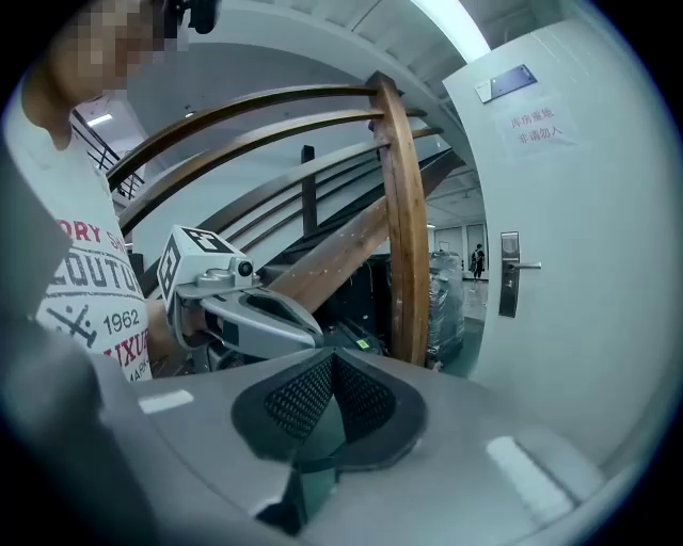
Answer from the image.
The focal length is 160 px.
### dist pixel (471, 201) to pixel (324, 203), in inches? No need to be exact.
Approx. 127 inches

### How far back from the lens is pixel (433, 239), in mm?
Approx. 3617 millimeters

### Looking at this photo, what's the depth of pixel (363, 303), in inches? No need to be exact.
Approx. 58 inches

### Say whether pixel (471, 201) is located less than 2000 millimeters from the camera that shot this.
No

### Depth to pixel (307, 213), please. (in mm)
Approx. 2044 millimeters

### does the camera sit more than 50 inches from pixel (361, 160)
Yes

